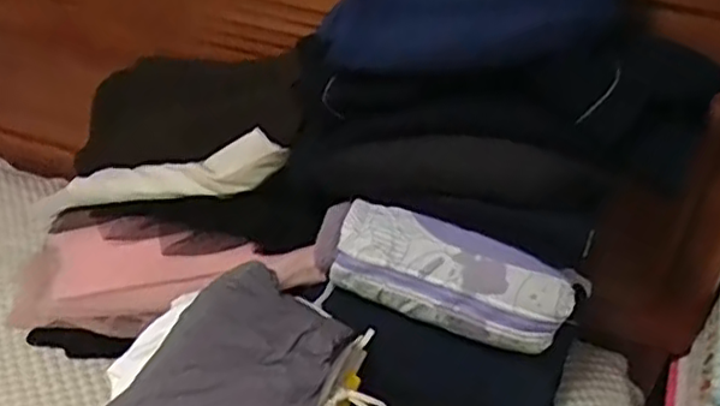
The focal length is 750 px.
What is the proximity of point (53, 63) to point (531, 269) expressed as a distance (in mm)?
984

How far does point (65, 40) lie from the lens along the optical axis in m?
1.370

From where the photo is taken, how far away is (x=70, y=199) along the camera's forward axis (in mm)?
1140

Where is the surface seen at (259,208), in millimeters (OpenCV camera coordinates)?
(-146, 8, 1085)

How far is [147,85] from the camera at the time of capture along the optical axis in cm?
106.4

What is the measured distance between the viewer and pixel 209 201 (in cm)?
111.5

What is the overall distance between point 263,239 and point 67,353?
1.053ft

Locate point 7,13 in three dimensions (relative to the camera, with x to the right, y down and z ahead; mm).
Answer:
(-632, -340, 1346)

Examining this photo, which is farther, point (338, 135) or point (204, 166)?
point (204, 166)

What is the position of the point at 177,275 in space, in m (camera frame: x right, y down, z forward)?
(-0.251, 0.100, 1.027)

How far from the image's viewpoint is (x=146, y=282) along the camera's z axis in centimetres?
103.7

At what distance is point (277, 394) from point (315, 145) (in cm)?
31.7

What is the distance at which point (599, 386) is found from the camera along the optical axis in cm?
113.9

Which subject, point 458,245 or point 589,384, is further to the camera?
point 589,384

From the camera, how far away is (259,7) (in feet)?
4.033

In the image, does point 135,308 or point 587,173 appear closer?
point 587,173

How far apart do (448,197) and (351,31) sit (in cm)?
22.8

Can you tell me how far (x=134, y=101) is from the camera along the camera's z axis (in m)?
1.082

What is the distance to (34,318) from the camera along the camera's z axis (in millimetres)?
1085

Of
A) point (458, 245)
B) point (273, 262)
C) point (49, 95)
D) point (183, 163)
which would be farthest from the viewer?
point (49, 95)

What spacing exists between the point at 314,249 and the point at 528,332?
0.279 meters

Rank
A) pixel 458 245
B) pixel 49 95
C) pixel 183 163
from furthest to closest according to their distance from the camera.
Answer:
1. pixel 49 95
2. pixel 183 163
3. pixel 458 245

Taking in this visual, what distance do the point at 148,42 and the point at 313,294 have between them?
64.1cm
